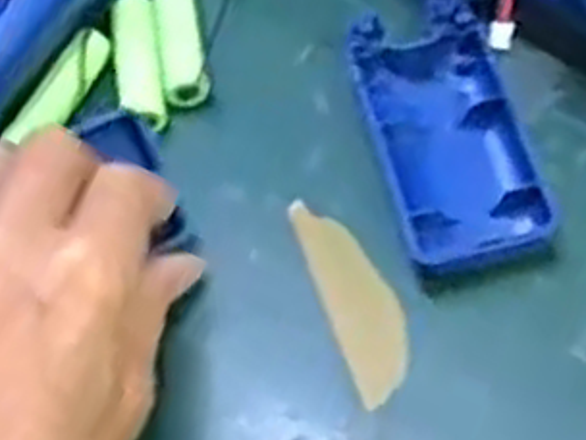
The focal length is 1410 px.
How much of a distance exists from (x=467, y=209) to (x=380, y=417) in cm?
6.9

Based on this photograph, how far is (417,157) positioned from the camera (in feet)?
1.416

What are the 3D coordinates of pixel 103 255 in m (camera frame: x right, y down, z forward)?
(-0.047, 0.009, 0.351)

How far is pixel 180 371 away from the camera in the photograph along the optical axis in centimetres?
41.3

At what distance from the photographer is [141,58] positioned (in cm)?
45.7

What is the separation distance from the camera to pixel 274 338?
414mm

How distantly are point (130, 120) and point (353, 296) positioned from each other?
8.6 cm

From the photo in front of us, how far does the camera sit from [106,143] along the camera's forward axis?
424 millimetres

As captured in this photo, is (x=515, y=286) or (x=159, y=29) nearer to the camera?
(x=515, y=286)

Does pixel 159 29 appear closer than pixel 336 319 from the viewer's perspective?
No

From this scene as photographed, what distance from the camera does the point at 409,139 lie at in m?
0.435

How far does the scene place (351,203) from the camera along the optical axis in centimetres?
43.8

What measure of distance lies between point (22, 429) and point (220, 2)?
0.618ft

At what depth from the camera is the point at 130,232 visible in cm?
37.2

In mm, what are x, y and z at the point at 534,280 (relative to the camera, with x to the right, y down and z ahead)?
(72, 18, 418)

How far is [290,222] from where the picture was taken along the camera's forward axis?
434 mm

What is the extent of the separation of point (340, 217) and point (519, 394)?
0.079 meters

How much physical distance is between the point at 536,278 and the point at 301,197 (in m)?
0.077

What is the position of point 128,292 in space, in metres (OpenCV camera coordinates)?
(-0.042, 0.018, 0.361)

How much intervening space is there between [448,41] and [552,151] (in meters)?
0.050
